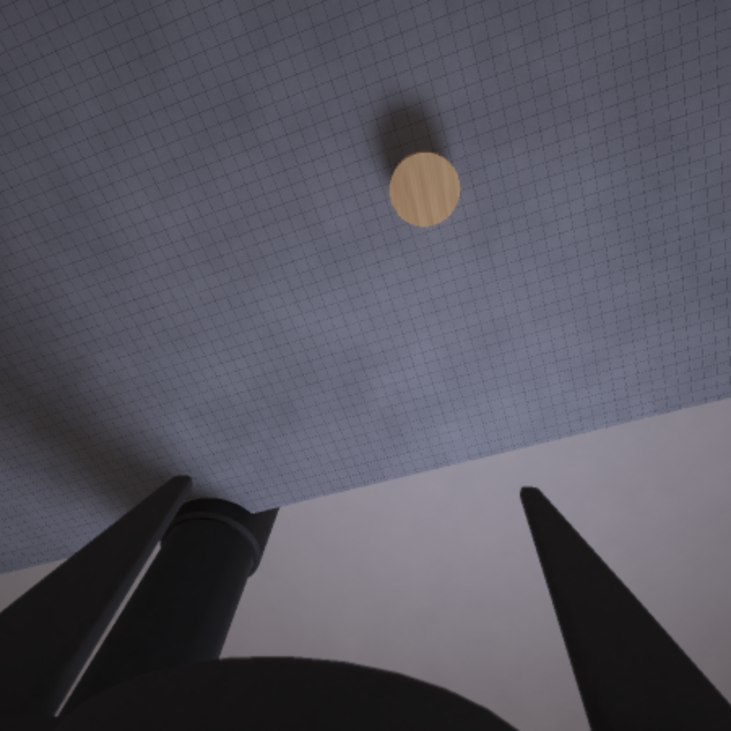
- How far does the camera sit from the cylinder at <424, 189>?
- 26.0cm
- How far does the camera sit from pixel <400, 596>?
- 174.2cm
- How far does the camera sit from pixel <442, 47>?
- 25.8cm
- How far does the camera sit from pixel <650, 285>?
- 30.6cm
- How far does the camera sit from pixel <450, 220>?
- 30.0cm
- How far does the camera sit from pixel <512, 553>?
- 160.1cm
